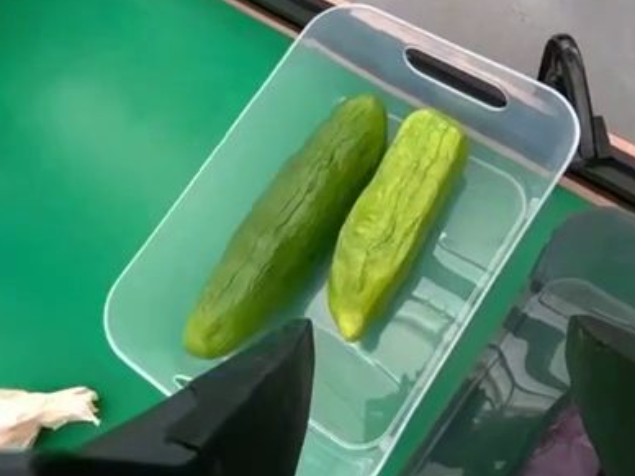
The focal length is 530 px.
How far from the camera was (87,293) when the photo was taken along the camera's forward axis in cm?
34.3

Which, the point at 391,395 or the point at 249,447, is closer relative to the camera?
the point at 249,447

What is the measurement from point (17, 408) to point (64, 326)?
57 millimetres

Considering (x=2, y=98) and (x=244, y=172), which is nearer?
(x=244, y=172)

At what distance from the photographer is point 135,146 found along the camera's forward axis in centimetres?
36.9

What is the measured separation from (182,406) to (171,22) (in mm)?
376

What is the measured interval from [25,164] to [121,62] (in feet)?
0.31

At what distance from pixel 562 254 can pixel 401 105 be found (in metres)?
0.13

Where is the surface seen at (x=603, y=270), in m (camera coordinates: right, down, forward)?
(0.137, 0.016, 0.239)

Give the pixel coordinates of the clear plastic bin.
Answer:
(504, 95)

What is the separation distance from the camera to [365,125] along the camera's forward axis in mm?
281

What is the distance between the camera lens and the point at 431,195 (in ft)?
0.84

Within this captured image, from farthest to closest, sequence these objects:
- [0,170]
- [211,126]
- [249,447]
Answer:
1. [0,170]
2. [211,126]
3. [249,447]

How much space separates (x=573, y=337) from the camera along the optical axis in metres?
0.10

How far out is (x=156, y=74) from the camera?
38.3 cm

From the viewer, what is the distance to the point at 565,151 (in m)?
0.22

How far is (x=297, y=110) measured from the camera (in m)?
0.28

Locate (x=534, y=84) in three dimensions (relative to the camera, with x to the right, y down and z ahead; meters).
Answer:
(0.093, -0.066, 0.219)
